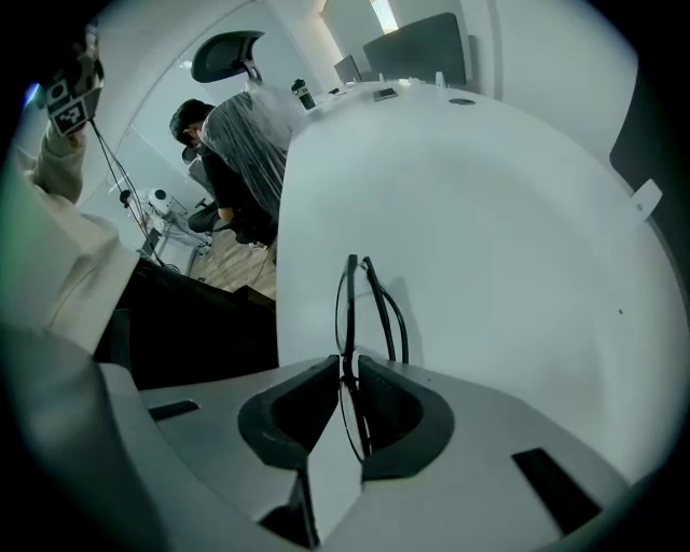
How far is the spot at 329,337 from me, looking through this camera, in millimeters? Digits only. 142
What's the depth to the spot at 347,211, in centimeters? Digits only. 19.6
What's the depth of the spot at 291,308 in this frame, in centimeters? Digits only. 17.0
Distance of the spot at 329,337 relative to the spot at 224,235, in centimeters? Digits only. 273.0
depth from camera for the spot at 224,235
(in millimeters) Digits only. 2058
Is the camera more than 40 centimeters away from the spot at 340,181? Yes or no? No
